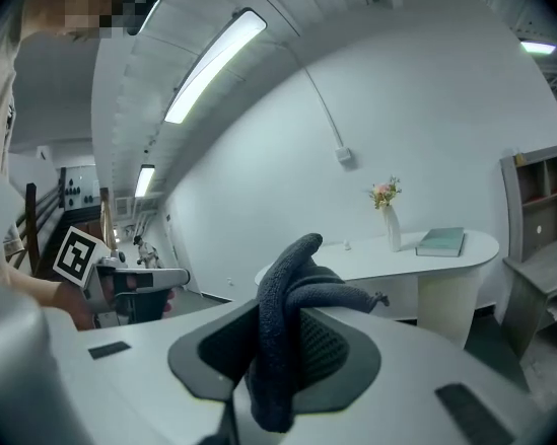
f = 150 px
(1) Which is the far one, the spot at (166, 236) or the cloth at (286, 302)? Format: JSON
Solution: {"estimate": "spot at (166, 236)"}
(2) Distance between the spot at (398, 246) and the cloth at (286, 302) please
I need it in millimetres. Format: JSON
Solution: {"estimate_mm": 731}
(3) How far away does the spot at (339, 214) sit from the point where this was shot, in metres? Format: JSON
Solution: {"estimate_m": 1.032}
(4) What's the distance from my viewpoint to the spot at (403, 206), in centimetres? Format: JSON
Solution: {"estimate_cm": 79.2}
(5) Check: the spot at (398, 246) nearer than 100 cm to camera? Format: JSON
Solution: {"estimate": true}
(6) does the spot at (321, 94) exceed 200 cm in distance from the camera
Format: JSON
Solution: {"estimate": false}
